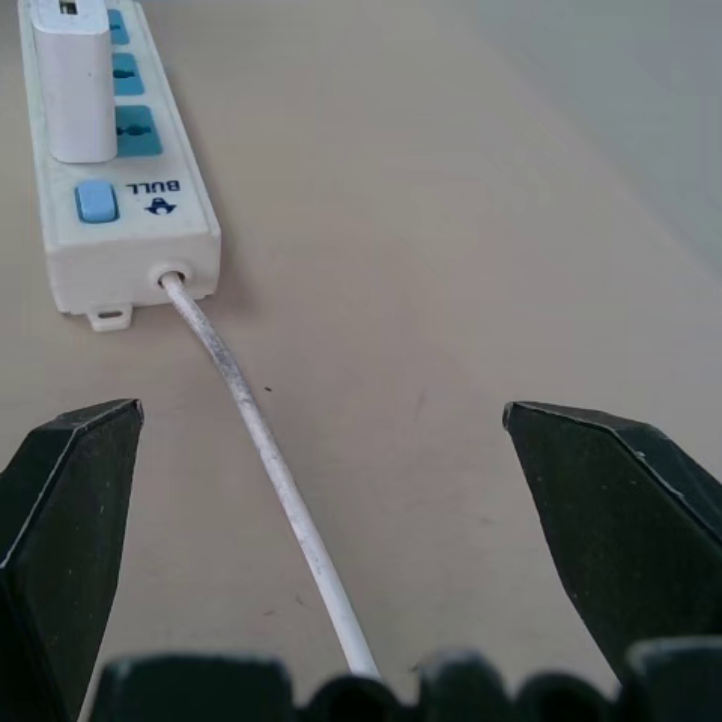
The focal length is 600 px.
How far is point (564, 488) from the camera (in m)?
0.09
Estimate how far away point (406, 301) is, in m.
0.24
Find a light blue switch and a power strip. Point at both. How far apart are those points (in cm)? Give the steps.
Light blue switch: at (94, 194), depth ≈ 19.7 cm
Power strip: at (127, 218), depth ≈ 19.7 cm
Gap in the image plane ≈ 1.4 cm
Depth gap = 19.7 − 19.7 = 0.0 cm
Straight-line distance = √(gap in the image plane² + depth gap²) = √(1.4² + 0.0²) = 1.4 cm
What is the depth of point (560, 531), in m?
0.09
